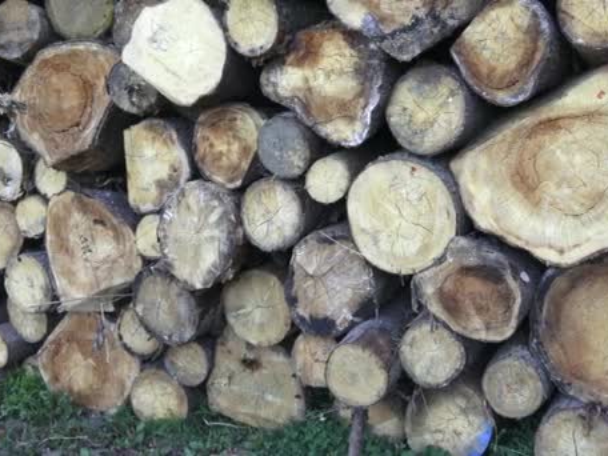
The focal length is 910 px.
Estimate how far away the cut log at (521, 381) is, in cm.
312.1
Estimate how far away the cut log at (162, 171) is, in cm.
350.8
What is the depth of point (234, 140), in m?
3.326
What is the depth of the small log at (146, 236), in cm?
360.5
